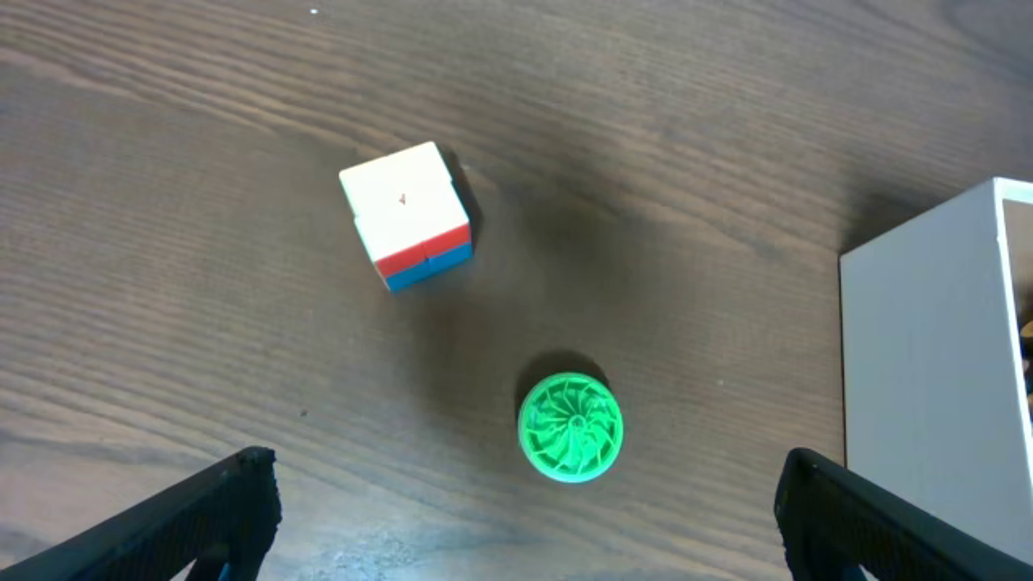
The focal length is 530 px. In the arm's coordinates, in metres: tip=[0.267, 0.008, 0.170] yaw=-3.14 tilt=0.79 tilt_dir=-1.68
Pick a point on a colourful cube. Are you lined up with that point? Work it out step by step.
Colourful cube: pixel (399, 191)
Going straight down, the gripper lands at: (475, 470)
Offset right in the picture ≈ -0.043 m
Offset up in the picture ≈ 0.125 m
Picture right, in the arm's axes = (cos(yaw), sin(yaw)) = (cos(-3.14), sin(-3.14)) = (-1.000, -0.002)
Picture up, in the arm's axes = (-sin(yaw), cos(yaw)) = (0.002, -1.000)
Move = offset right · picture right + offset up · picture up = -0.043 · (-1.000, -0.002) + 0.125 · (0.002, -1.000) = (0.043, -0.125) m
Goal = tip + move = (0.267, 0.008) + (0.043, -0.125) = (0.310, -0.117) m
Length of the move = √(0.043² + (-0.125)²) = 0.132 m
Lined up (within 0.02 m)? 0.132 ≥ 0.02, so no
